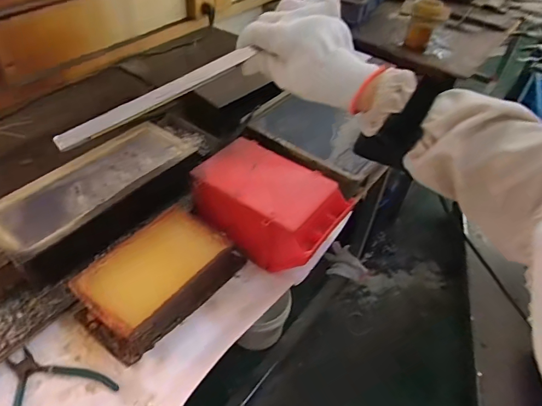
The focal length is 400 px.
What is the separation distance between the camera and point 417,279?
1.84 meters

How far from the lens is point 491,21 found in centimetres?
164.0

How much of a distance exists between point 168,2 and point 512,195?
1201 millimetres

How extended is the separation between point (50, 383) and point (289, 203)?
1.318 ft

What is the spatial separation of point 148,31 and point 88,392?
3.497 ft

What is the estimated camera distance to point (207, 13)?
132.5 cm

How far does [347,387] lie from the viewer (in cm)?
137.3

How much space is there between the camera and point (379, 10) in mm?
1707

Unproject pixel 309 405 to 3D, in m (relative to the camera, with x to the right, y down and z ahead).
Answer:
(0.124, 0.661, 1.296)

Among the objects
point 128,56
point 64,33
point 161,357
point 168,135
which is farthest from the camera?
point 128,56

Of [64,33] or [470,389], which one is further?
[470,389]

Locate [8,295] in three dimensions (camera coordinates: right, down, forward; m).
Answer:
(-0.393, 0.138, 0.594)

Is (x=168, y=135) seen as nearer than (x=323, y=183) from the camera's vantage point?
No

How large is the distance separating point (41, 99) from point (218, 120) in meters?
0.52

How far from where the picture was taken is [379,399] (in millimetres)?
1349

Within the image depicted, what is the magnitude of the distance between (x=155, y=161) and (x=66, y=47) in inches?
23.44

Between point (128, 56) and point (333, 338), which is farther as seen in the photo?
point (333, 338)

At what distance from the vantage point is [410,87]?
1.178 ft

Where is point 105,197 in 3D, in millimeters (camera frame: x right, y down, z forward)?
(-268, -8, 642)

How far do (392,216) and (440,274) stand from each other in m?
0.35

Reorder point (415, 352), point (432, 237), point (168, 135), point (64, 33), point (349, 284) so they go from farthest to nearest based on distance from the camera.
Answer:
point (432, 237)
point (349, 284)
point (415, 352)
point (64, 33)
point (168, 135)

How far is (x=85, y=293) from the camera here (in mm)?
539

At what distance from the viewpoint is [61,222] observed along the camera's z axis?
1.965 ft
